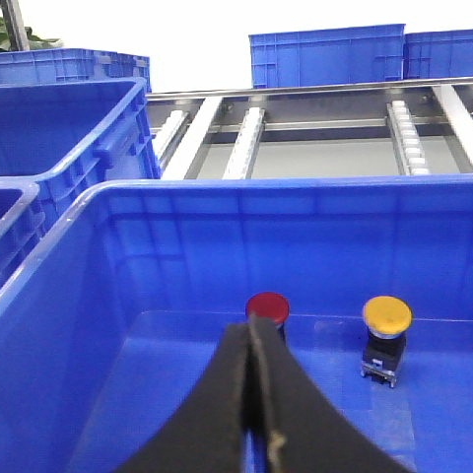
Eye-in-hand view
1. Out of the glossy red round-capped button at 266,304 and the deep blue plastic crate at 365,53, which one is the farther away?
deep blue plastic crate
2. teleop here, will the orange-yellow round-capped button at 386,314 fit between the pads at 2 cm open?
no
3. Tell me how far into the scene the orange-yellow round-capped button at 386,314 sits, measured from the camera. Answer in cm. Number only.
40
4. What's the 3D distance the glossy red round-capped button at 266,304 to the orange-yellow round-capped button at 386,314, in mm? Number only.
101
